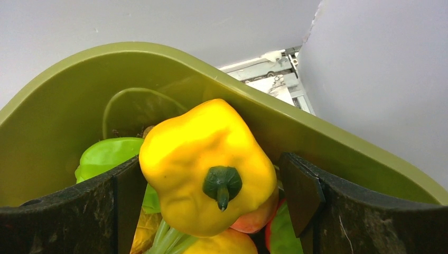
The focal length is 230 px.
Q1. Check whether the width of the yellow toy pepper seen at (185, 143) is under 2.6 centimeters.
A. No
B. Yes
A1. A

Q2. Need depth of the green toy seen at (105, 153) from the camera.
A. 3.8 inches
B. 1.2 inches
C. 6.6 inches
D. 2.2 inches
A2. C

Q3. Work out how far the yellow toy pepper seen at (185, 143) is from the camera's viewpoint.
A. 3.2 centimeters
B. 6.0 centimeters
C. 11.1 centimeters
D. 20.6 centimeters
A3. C

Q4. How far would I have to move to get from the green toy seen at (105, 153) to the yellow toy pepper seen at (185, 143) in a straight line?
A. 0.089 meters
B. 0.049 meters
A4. A

